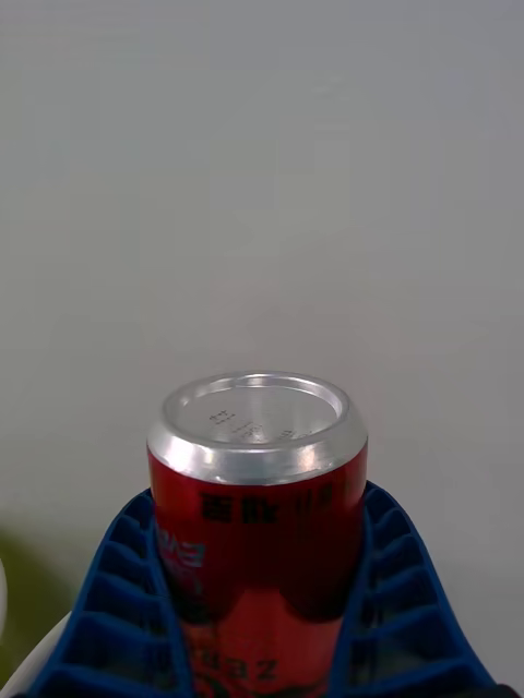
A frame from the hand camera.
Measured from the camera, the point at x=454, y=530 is 22.3 cm away.
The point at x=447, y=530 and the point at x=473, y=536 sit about 1.4 cm from each other.
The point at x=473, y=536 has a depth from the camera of 22.4 cm.
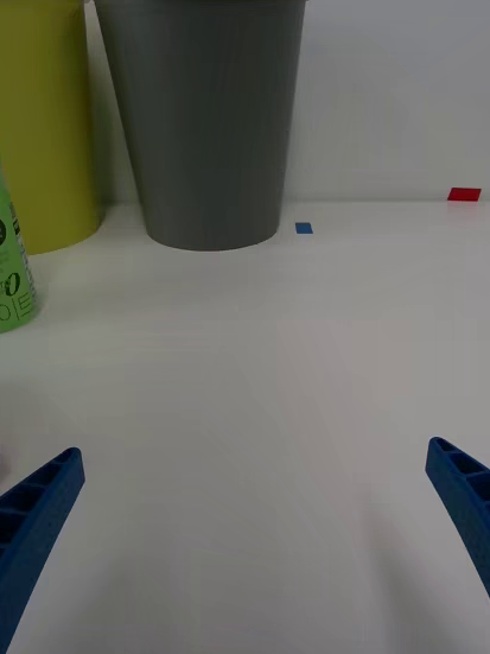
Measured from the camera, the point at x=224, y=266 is 46.0 cm away.
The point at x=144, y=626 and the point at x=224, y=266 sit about 33.1 cm from each other.
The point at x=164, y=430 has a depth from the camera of 27.0 cm.
